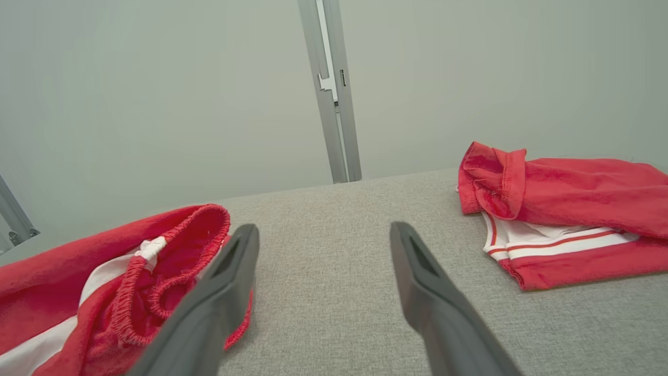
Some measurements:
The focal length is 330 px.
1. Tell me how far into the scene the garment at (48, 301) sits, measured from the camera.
25.4 cm
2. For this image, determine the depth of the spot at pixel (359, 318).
26.5 cm
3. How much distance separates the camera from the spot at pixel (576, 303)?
25.0 cm
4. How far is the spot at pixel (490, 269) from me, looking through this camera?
29.1 cm
